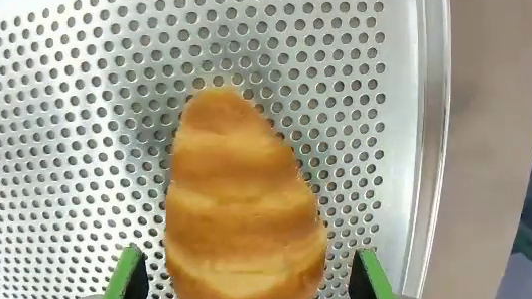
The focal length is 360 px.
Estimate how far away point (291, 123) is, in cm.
15.9
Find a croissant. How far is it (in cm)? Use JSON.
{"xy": [242, 227], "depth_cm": 12.6}
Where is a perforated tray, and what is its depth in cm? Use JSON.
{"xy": [26, 108], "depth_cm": 14.8}
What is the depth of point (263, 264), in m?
0.126
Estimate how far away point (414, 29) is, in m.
0.146
